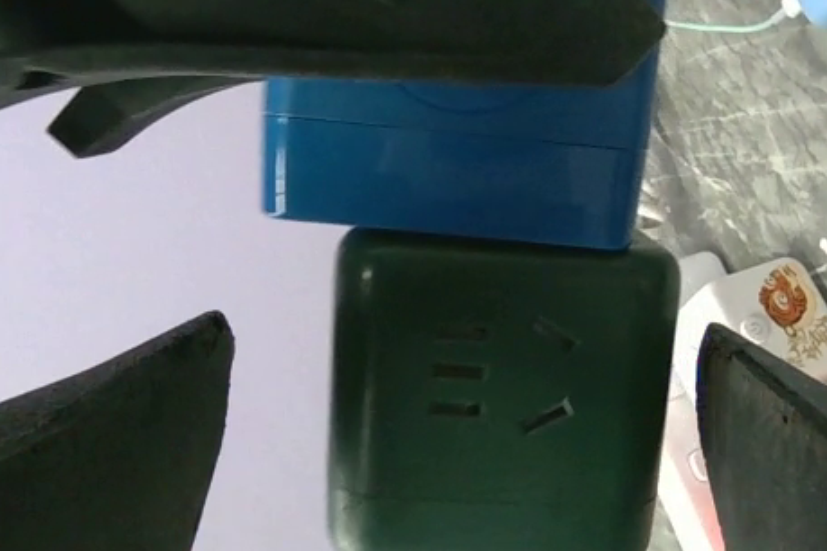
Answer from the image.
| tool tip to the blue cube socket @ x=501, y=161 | 4.3 centimeters |
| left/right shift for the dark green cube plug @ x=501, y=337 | right 0.7 centimeters |
